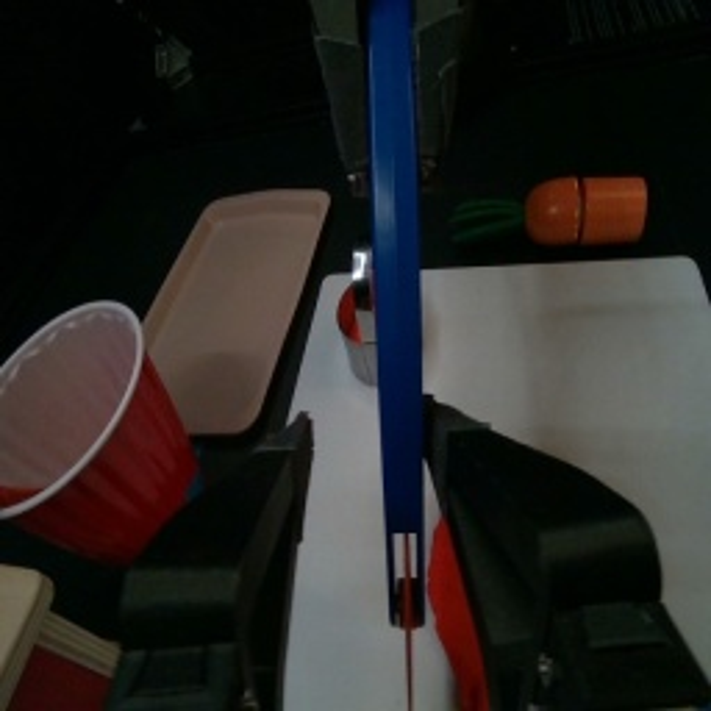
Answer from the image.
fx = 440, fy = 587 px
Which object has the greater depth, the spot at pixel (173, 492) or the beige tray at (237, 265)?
the beige tray at (237, 265)
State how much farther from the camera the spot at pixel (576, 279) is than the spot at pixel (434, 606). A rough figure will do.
9cm
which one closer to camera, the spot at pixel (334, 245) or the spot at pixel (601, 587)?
the spot at pixel (601, 587)
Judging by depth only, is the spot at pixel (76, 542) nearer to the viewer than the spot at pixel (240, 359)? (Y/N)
Y
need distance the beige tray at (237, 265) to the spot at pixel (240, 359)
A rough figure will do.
10cm
